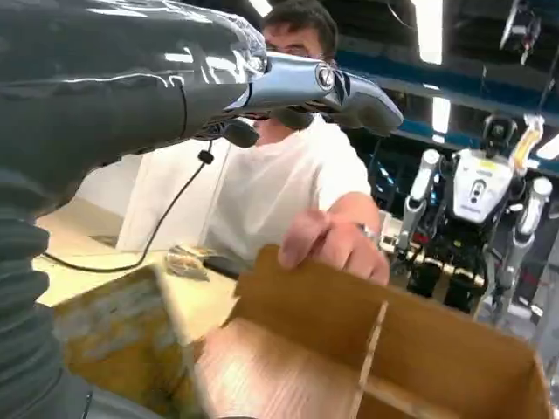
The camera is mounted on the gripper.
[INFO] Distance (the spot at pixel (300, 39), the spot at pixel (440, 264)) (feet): 5
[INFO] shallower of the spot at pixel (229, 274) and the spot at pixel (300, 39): spot at pixel (229, 274)
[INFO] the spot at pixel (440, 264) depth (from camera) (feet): 6
